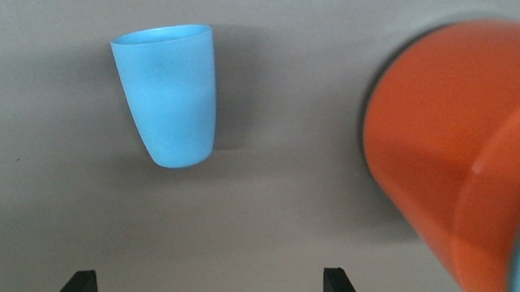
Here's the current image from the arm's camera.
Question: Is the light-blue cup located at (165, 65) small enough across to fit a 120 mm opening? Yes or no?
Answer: yes

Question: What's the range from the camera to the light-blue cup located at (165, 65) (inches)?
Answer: approx. 11 in

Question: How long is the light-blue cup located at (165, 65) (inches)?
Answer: approx. 5 in

